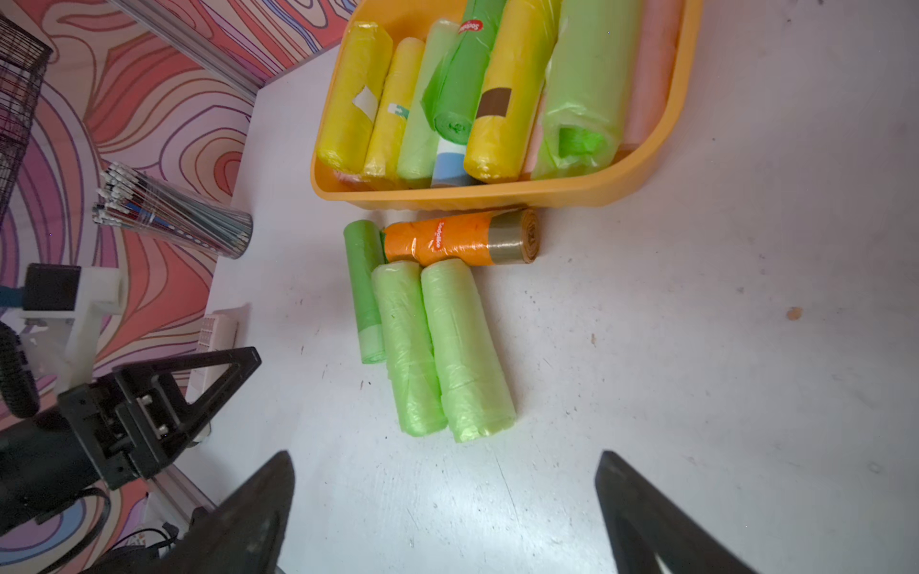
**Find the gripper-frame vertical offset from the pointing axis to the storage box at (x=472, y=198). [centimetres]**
The gripper should go 3.2 centimetres up.

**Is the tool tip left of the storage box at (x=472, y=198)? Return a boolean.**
True

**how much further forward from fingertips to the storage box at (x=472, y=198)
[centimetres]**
19.6 centimetres along the approach axis.

